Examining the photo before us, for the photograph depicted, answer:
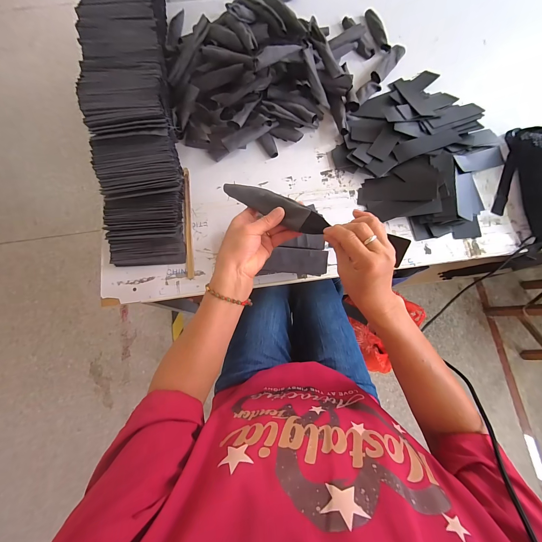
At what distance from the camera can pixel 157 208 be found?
0.531 metres

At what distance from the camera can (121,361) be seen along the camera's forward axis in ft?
4.104

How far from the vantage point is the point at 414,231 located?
0.581 m

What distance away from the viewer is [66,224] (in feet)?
4.726

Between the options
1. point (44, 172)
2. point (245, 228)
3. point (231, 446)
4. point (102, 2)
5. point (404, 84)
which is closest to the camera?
point (231, 446)

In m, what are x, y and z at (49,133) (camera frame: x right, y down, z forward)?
(-1.439, -0.896, 1.642)

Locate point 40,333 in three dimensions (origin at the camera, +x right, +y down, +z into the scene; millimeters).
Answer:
(-1180, 319, 1293)

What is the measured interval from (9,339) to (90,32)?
4.887 ft

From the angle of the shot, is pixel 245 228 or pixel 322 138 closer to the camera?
pixel 245 228

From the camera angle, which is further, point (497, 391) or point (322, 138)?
point (497, 391)

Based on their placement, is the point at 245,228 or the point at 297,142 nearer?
the point at 245,228

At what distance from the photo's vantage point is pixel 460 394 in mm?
339

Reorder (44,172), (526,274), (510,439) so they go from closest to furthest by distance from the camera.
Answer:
(510,439) → (526,274) → (44,172)

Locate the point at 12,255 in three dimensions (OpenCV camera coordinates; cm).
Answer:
(-140.3, -8.6, 137.3)

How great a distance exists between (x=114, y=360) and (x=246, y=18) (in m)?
1.413

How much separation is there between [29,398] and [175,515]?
1536 mm

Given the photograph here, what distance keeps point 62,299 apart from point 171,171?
4.093 ft

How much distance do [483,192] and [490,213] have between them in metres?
0.055

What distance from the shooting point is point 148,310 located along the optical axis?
1310 mm

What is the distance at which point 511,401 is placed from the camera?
3.981 feet

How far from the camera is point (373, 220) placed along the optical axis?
312 millimetres

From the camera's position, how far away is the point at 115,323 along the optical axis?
1.285m

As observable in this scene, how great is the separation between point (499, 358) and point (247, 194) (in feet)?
5.146
